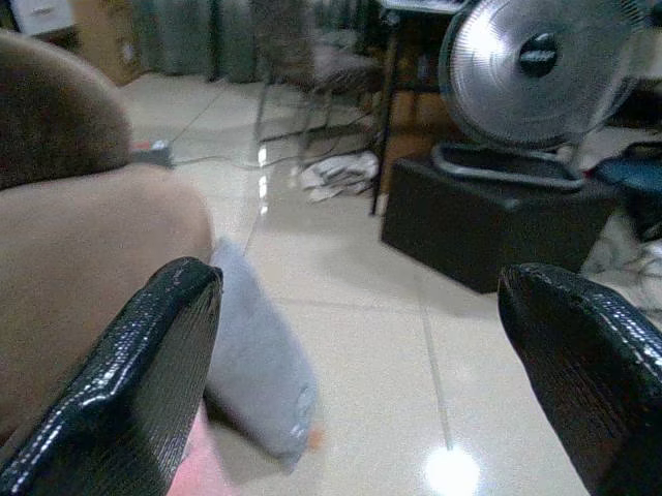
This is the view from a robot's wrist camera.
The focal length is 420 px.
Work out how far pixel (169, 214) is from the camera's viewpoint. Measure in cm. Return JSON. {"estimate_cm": 76.7}
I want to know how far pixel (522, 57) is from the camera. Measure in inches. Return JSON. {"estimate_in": 38.8}
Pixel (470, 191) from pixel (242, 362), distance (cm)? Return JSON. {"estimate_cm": 70.4}
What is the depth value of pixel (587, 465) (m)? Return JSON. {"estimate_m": 0.074}
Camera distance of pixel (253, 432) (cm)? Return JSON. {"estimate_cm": 73.6}
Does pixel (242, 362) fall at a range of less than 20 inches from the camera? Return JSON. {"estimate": false}
